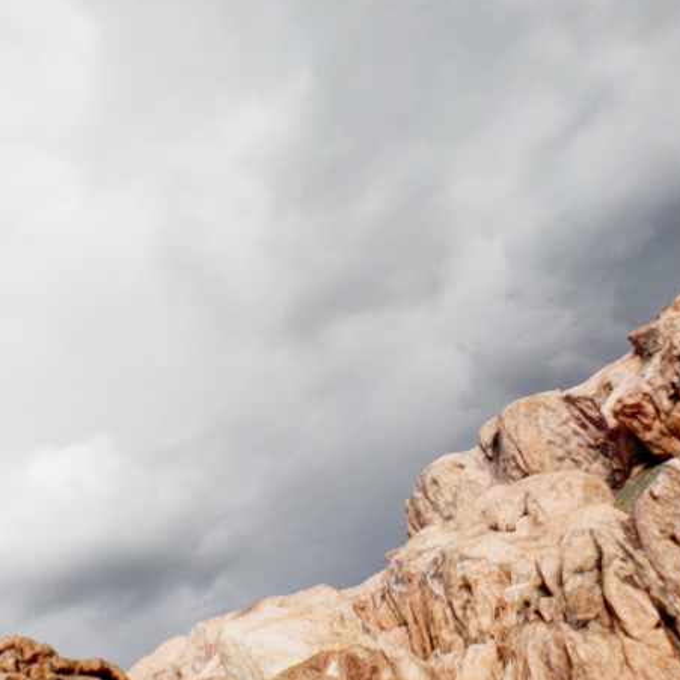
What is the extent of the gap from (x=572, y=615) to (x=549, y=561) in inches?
169

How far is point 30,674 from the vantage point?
1700 inches

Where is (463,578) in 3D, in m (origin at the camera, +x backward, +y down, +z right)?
(-70.88, 34.06, 18.34)

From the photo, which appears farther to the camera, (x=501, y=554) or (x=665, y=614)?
(x=501, y=554)

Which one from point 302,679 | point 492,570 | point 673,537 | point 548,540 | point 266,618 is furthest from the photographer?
point 548,540

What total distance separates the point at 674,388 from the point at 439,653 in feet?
171

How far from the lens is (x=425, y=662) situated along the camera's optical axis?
207ft

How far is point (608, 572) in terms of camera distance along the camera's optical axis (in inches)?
1032

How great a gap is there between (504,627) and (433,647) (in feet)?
145

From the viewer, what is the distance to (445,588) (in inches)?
2886

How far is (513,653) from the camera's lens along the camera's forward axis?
30535 millimetres

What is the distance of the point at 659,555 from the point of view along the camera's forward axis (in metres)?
26.0

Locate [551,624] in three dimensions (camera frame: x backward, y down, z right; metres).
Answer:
(-28.22, 16.43, 12.44)

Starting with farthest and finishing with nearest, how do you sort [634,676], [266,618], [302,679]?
[266,618] → [302,679] → [634,676]

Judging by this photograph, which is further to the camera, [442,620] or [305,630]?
[442,620]

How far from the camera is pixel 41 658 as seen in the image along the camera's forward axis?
44.9 m

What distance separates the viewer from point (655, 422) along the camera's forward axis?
7571 cm

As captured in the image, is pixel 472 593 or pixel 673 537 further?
pixel 472 593

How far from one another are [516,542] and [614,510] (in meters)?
15.2

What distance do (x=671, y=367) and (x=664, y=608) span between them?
60562 millimetres

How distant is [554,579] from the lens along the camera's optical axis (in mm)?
30339

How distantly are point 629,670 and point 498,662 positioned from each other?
34501 mm

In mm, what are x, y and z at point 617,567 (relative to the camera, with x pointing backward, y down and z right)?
(-25921, 12330, 15275)
